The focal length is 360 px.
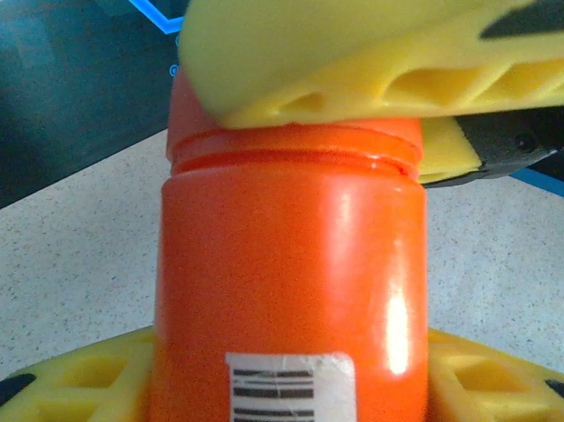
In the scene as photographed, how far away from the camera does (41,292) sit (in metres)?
0.34

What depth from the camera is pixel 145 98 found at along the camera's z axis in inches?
20.36

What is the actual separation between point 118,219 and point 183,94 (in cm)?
40.4

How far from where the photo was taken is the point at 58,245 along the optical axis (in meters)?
0.38

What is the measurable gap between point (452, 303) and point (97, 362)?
378mm

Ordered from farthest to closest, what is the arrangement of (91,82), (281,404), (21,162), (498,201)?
(498,201)
(91,82)
(21,162)
(281,404)

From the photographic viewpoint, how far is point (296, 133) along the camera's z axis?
0.170ft

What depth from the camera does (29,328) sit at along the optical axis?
0.31 meters

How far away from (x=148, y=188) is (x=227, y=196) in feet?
1.46

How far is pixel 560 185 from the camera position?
0.55 m

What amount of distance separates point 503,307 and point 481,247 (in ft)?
0.28

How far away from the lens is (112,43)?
44.2 centimetres

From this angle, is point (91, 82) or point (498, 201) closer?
point (91, 82)

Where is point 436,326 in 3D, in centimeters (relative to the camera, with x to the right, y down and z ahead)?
(15.3, 11.4, 34.9)

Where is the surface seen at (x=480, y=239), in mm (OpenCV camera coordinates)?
(250, 36, 444)

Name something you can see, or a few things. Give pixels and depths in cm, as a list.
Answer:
- white barcode label [290,388]: 4.9 cm

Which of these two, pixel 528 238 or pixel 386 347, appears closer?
pixel 386 347

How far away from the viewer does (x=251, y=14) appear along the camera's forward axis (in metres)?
0.04
